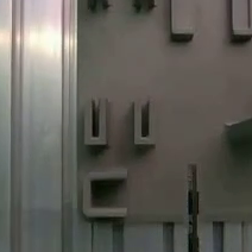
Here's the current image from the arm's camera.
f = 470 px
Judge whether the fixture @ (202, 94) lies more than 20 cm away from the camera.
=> Yes.
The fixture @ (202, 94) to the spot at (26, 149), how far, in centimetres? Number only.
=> 14.3
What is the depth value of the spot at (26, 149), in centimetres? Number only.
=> 37.2
